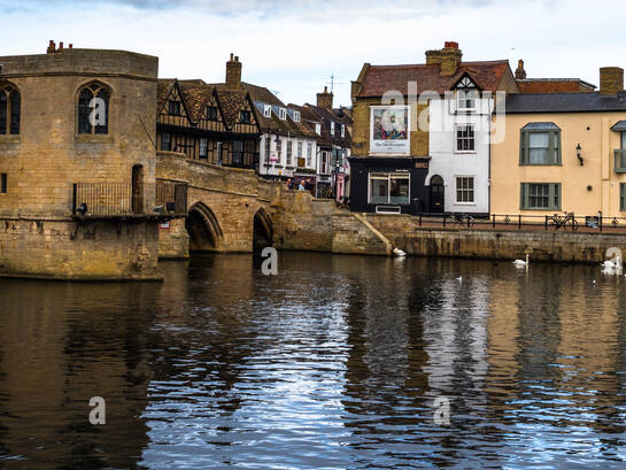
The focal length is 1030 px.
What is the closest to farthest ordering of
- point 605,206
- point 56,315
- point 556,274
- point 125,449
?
point 125,449
point 56,315
point 556,274
point 605,206

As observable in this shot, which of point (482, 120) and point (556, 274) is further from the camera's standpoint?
point (482, 120)

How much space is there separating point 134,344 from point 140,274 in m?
15.6

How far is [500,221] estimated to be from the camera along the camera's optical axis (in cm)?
6503

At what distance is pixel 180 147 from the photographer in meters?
74.1

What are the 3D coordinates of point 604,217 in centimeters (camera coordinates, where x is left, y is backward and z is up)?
(-1837, -6306, 103)

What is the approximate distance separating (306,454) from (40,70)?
28.9m

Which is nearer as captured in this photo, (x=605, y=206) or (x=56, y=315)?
(x=56, y=315)

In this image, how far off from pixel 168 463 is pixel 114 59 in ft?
90.8

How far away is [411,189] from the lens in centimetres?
6872

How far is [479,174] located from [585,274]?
18.6 m

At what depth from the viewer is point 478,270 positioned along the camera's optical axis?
52.1m

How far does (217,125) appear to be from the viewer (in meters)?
77.8

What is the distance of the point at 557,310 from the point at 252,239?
27749 millimetres

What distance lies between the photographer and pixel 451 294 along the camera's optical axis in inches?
1604

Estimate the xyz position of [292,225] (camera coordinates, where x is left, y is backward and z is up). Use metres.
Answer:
(1.19, -63.80, 0.59)

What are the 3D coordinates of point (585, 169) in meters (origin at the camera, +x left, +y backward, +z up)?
(-17.31, -63.69, 4.12)

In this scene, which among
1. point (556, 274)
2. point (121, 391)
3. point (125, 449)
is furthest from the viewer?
point (556, 274)

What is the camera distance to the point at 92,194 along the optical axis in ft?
139

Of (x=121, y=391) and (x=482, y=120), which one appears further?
(x=482, y=120)

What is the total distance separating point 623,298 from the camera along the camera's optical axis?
3892 centimetres

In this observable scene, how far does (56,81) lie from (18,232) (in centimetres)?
629

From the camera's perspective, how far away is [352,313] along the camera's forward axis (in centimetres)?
3496
